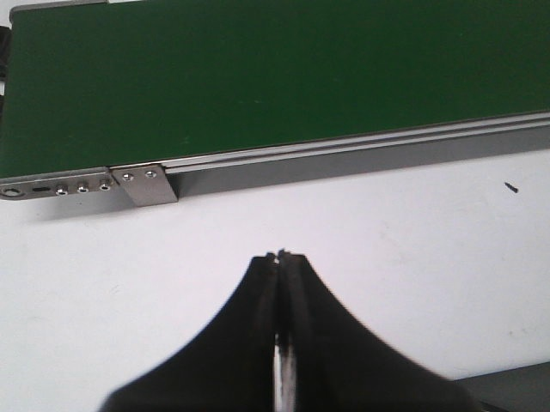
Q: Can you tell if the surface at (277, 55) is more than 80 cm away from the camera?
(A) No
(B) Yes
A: (A)
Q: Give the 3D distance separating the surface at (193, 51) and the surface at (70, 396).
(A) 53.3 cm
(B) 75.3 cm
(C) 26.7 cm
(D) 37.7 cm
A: (C)
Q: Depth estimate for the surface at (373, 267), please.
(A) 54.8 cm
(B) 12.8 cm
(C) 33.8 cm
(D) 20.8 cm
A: (C)
